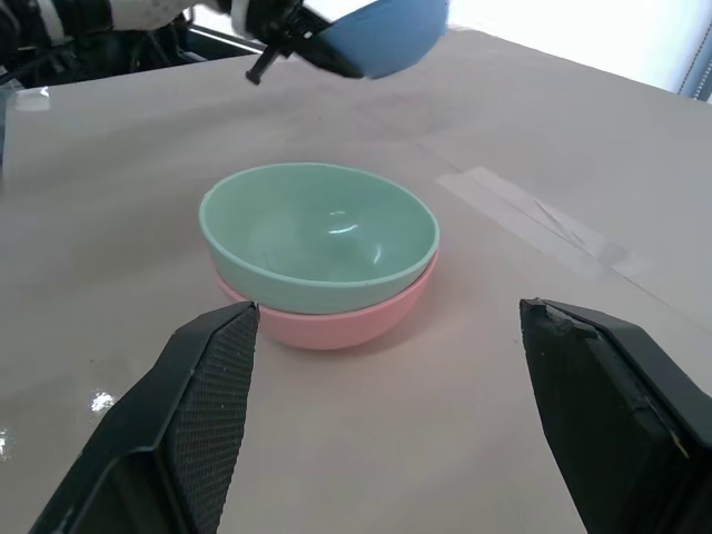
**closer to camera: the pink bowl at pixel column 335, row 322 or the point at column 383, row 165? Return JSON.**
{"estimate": "pink bowl at pixel column 335, row 322"}

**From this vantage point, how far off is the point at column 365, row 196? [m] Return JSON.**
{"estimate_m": 0.311}

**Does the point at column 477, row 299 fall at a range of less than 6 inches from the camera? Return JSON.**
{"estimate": false}

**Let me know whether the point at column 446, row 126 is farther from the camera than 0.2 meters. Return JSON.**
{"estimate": true}

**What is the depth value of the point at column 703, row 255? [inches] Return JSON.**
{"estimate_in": 13.8}

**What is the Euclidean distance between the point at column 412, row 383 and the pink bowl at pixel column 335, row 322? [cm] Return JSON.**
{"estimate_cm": 6.5}

